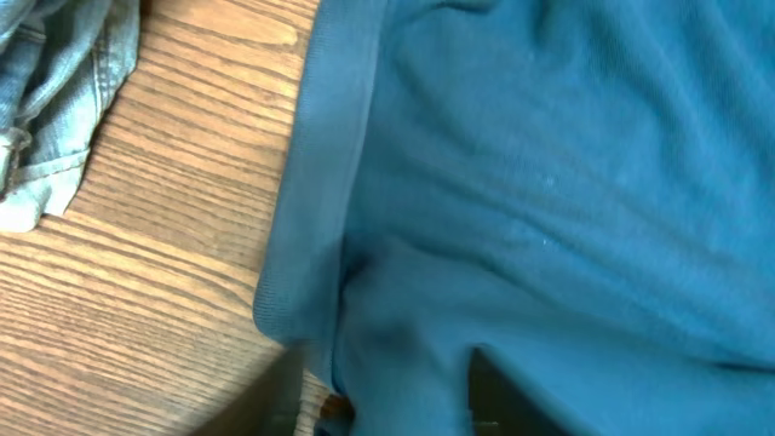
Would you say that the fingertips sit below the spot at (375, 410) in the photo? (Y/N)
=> N
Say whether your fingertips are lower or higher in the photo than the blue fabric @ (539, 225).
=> lower
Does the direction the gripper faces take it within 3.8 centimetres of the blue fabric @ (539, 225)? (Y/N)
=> N
